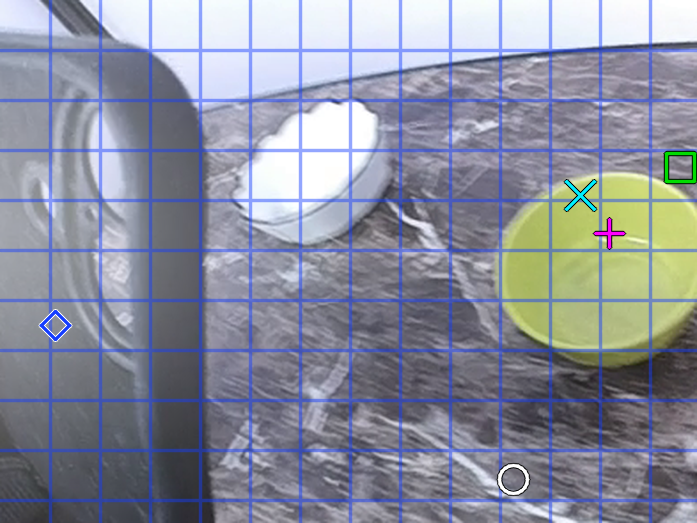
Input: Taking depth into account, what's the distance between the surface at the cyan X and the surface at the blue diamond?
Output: Around 29.9 cm
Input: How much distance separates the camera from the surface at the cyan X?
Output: Around 32.7 cm
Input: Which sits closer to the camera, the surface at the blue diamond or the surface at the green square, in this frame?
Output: The surface at the blue diamond
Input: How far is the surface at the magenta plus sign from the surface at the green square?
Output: Around 8.5 cm
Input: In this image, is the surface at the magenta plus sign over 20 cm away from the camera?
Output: Yes
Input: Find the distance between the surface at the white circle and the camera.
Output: Around 29.7 cm
